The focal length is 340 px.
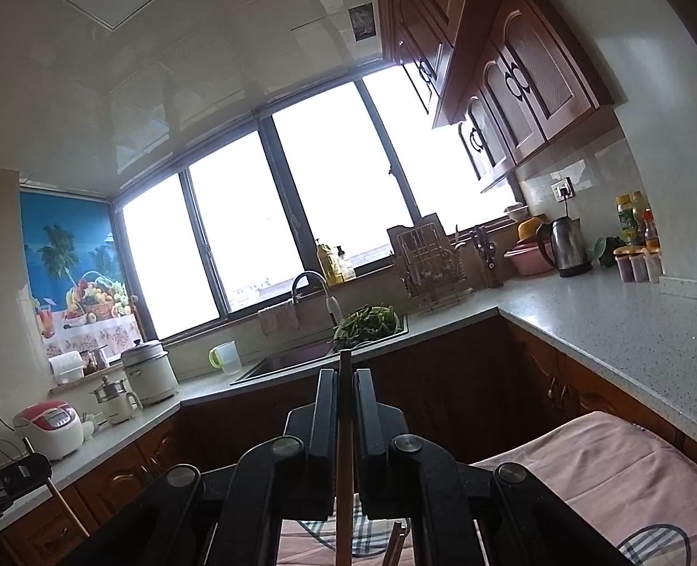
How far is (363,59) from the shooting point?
70.33 inches

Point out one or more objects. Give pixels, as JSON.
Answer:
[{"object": "pink cloth", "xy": [609, 486]}]

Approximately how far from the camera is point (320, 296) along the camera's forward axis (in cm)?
178.5

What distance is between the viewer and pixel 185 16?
0.944 meters

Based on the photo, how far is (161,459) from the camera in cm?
111.8

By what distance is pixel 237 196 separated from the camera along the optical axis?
2091mm

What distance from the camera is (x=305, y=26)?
1312 millimetres

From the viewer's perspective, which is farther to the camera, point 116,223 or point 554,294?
point 116,223

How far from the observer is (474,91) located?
1.190m

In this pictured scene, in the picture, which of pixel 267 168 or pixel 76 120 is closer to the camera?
pixel 76 120

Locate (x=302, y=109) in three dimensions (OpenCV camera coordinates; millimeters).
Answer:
(-293, -1127, 1993)

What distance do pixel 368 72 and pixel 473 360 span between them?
5.891 feet

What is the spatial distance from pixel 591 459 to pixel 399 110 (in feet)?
6.758

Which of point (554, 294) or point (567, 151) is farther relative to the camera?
point (567, 151)

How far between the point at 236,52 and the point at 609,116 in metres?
1.587

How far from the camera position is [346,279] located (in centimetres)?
182.6

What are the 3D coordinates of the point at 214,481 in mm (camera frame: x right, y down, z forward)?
(-32, 47, 66)

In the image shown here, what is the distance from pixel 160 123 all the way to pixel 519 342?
2118mm
